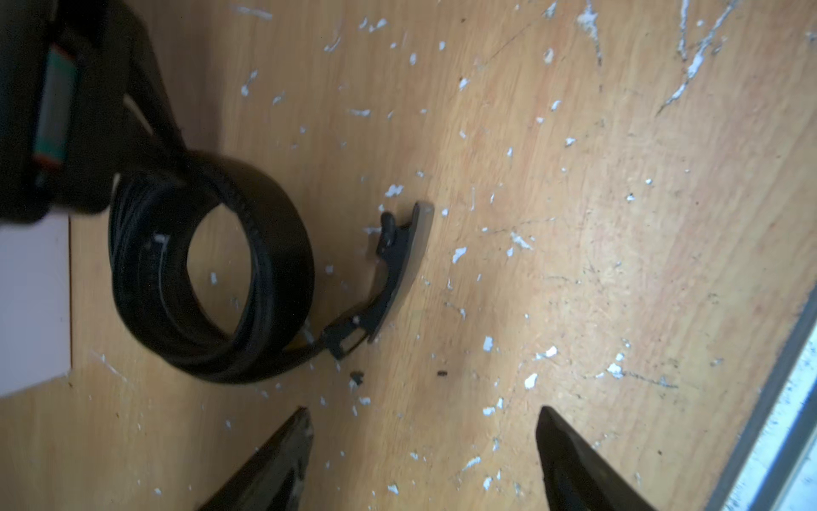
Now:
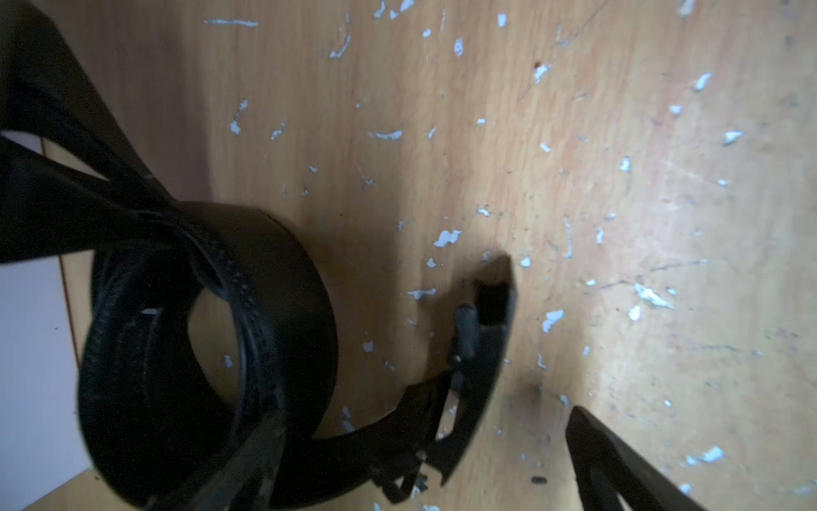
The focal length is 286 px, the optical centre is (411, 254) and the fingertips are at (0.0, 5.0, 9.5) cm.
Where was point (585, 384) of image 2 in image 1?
[477, 301]
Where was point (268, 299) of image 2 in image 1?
[265, 228]
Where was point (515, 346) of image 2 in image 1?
[433, 272]
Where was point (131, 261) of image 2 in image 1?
[148, 193]
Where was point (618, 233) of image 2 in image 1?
[503, 197]
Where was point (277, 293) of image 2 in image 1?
[271, 224]
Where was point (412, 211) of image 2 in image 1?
[371, 169]
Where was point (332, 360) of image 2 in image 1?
[310, 286]
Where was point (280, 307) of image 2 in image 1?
[273, 236]
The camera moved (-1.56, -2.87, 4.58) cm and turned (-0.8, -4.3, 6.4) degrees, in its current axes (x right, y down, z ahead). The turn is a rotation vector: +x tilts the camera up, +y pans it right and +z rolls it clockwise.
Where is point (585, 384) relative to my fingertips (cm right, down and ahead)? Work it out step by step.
In image 1: (477, 301)
Lens distortion: small
With the camera's turn undone = (477, 301) rotated by (0.8, 4.3, -6.4) degrees = (505, 289)
Disparity in y = 289 - 384 = -95 px
Pixels from centre = 289 - 254 = 35 px
Depth = (focal length · move down - pixels from centre · move ahead) / disparity = (286 · (-2.87) - 35 · 4.58) / (-95) = (-820.82 - 160.3) / (-95) = -981.12 / (-95) = 10.3 cm
Right of the camera ≈ 6.3 cm
Down from the camera ≈ 4.4 cm
Offset = (right, down, depth) - fingertips = (6.3, 4.4, 10.3) - (0.0, 5.0, 9.5) = (6.3, -0.6, 0.8) cm
Between the fingers? no
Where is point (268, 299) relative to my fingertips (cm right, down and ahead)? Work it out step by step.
In image 1: (265, 228)
Lens distortion: small, but non-square pixels can throw off triangulation
Estimated depth ≈ 9.7 cm
Right of the camera = (x - centre x) · depth / focal length = (268 - 411) · 9.7 / 286 = -4.8 cm
Down from the camera = (y - centre y) · depth / focal length = (299 - 254) · 9.7 / 286 = 1.5 cm
Offset = (right, down, depth) - fingertips = (-4.8, 1.5, 9.7) - (0.0, 5.0, 9.5) = (-4.8, -3.5, 0.2) cm
Between the fingers? no
